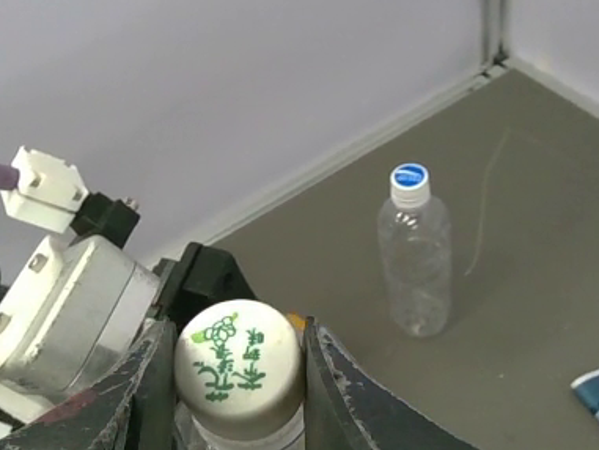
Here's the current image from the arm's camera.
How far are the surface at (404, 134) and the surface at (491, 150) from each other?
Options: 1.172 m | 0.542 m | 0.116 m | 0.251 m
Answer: 0.116 m
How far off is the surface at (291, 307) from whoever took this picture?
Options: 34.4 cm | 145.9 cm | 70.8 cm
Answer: 70.8 cm
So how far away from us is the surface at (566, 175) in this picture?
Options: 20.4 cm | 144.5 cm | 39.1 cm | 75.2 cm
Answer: 75.2 cm
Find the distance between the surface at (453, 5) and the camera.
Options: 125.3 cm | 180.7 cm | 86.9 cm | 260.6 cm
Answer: 86.9 cm
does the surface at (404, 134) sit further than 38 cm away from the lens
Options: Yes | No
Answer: Yes
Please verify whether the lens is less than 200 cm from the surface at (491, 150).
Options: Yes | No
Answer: Yes
